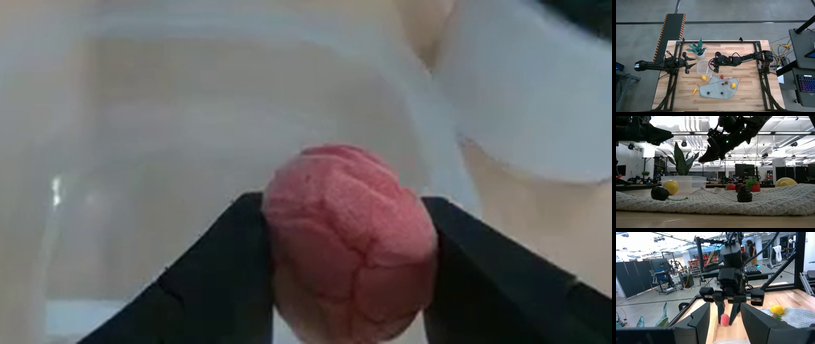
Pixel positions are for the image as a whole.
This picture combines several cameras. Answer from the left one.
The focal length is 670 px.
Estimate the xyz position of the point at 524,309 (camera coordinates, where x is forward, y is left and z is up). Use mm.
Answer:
(72, -23, -14)

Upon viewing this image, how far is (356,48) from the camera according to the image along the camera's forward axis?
0.25 m

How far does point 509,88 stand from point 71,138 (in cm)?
16.7

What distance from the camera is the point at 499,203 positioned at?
0.27 m

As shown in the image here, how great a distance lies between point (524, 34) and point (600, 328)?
0.19 m

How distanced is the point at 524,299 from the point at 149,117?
21.3 centimetres

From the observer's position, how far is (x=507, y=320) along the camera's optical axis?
2.96 inches

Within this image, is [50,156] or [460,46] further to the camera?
[460,46]

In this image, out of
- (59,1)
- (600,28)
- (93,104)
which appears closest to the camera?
(600,28)

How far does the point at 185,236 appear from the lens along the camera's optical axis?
243 mm

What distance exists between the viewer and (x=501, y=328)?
0.253 feet

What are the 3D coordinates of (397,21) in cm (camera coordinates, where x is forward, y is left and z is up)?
(32.3, -4.5, 7.3)

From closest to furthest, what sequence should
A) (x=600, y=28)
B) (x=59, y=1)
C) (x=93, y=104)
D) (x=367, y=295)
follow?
(x=367, y=295) → (x=600, y=28) → (x=93, y=104) → (x=59, y=1)

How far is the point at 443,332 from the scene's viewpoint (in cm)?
9.4

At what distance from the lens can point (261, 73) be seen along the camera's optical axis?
26.2 centimetres

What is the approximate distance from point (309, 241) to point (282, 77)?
181mm

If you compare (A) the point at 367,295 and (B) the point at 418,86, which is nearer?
(A) the point at 367,295

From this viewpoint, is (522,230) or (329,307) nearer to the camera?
(329,307)

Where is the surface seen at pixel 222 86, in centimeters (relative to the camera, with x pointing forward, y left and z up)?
(26.6, 3.3, 3.5)

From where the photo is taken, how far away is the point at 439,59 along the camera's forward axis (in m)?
0.29

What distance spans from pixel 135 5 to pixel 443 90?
133mm

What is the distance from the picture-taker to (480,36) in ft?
0.84
